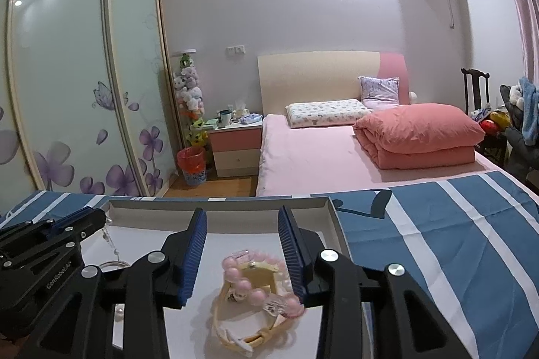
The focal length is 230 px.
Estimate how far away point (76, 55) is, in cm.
97.5
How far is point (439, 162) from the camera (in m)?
0.825
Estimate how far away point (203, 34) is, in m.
1.962
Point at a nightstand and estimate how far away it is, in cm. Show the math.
Pixel: (235, 144)
Edges: (234, 123), (238, 175)
Apparent size = sqrt((238 - 234)**2 + (175 - 123)**2) = 52 px
Real size ~ 46.5 cm
Distance = focal length * real size / apparent size = 230 * 46.5 / 52 = 205.7 cm
